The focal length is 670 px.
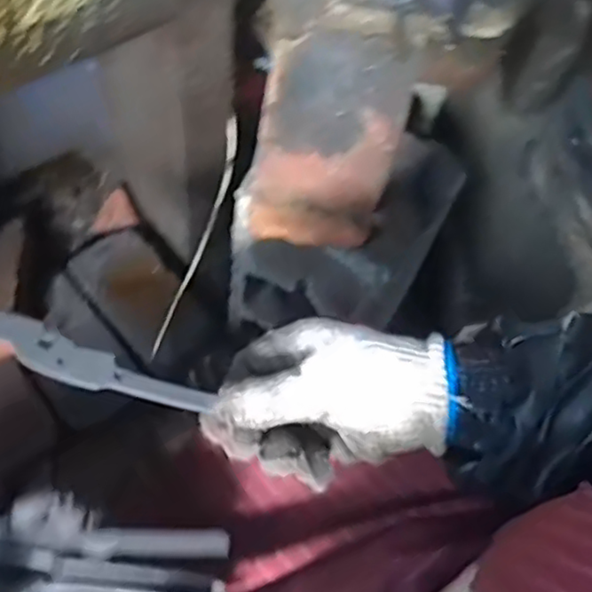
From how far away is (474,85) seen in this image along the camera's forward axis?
2.582 ft

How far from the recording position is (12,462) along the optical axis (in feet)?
2.822

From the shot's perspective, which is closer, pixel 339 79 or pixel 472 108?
pixel 339 79

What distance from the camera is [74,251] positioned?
3.275ft

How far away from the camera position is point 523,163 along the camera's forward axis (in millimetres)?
745

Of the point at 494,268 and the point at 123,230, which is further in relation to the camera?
the point at 123,230

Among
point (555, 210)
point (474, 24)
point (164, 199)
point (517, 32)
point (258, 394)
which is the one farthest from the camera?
point (164, 199)

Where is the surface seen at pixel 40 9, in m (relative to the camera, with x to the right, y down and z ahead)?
(-0.208, -0.234, 0.531)

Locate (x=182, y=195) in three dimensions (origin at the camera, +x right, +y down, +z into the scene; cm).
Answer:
(-15.3, -13.6, 89.6)

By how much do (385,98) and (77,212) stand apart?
607 millimetres

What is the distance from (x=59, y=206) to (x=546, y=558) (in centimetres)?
94.8

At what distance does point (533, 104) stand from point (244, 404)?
1.859 ft

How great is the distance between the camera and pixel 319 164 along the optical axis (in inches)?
21.69

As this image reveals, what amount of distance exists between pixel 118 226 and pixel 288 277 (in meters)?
0.401

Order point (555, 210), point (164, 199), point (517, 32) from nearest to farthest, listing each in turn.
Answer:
1. point (555, 210)
2. point (517, 32)
3. point (164, 199)

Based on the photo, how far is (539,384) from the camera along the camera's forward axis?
13.43 inches

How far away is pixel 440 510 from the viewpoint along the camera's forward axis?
0.423 m

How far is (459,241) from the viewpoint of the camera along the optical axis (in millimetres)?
909

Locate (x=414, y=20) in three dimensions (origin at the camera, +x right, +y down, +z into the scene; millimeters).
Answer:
(105, -245, 593)

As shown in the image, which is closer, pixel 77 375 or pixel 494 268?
pixel 77 375

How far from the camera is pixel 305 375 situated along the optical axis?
363 mm

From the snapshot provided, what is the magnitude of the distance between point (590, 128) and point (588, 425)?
50.8cm

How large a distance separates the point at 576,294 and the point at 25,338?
533mm
